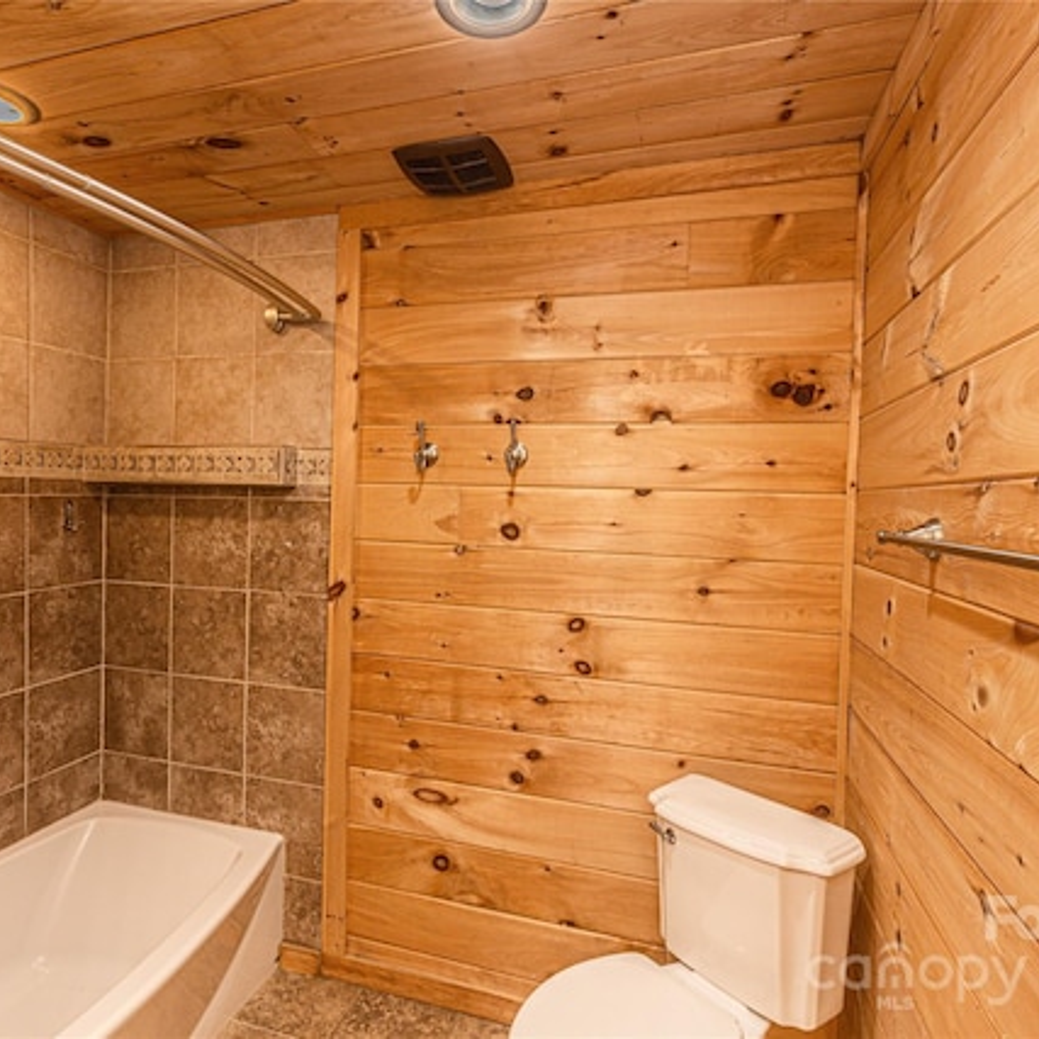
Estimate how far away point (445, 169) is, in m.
1.75
